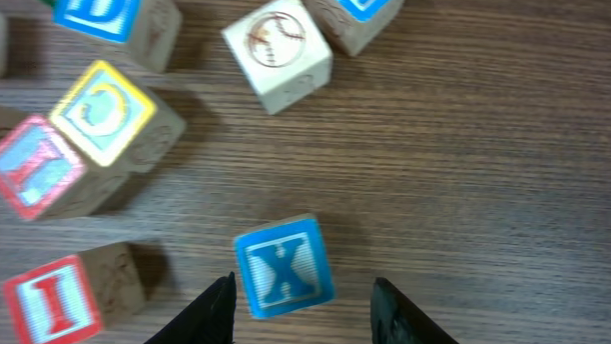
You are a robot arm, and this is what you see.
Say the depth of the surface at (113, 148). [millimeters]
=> 114 mm
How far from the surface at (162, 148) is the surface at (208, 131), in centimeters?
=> 2.1 cm
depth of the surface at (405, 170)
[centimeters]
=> 14.2 cm
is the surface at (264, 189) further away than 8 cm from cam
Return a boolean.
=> true
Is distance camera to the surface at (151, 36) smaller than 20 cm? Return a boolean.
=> true
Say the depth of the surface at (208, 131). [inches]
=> 5.7 in
